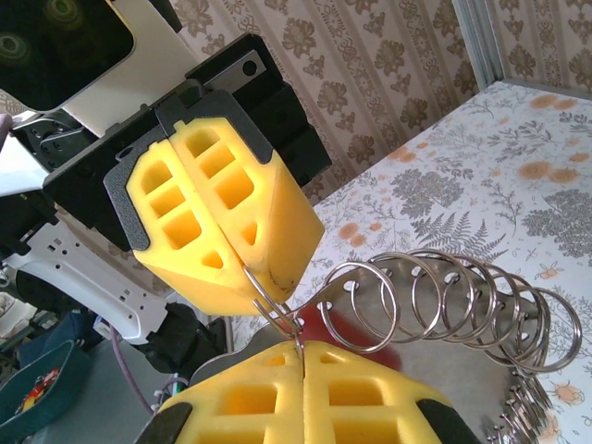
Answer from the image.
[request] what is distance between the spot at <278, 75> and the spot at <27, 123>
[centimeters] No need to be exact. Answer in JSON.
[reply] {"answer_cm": 21}
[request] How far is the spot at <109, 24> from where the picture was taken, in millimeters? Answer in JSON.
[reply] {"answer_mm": 109}
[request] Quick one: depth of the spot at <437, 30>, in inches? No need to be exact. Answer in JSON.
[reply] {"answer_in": 29}
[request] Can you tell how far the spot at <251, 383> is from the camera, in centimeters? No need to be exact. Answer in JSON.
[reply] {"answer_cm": 7}
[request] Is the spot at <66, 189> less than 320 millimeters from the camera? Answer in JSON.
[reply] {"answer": true}
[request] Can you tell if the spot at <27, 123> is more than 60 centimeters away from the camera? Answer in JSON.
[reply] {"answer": false}
